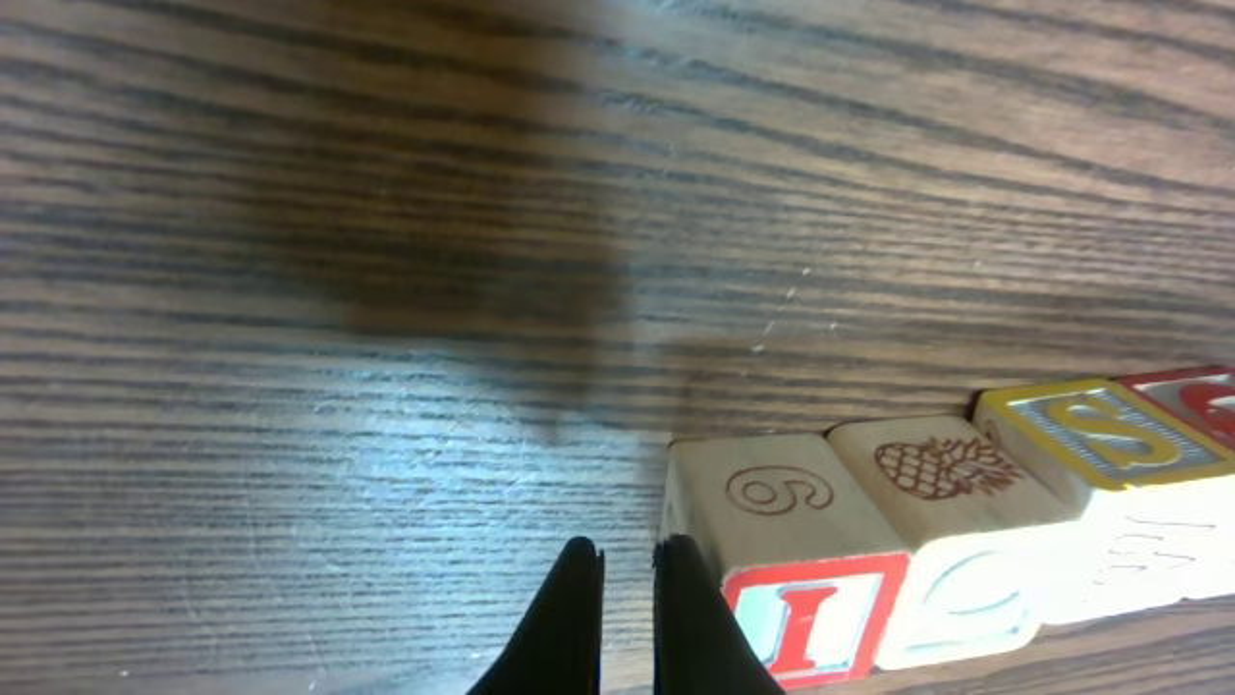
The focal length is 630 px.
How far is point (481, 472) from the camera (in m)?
0.109
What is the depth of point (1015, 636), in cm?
10.7
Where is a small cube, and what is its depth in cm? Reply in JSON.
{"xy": [803, 549], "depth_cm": 9.1}
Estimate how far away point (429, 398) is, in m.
0.100
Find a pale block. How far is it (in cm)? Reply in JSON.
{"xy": [1112, 454], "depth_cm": 10.3}
